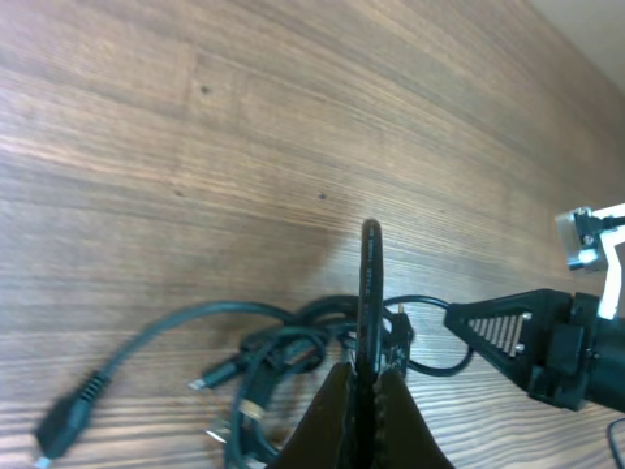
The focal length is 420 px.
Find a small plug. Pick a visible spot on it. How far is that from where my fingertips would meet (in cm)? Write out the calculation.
Where the fingertips would meet: pixel (363, 385), depth ≈ 9.5 cm
Small plug: pixel (64, 422), depth ≈ 21.4 cm
Ahead = object depth - fingertip depth = 21.4 - 9.5 = 11.9 cm
Right of the fingertips ≈ -15.5 cm
Down from the fingertips ≈ 6.2 cm
Total distance = √(ahead² + right² + down²) = √(11.9² + (-15.5)² + 6.2²) = 20.5 cm
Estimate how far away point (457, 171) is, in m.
0.451
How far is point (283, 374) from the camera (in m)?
0.280
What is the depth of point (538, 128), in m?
0.577
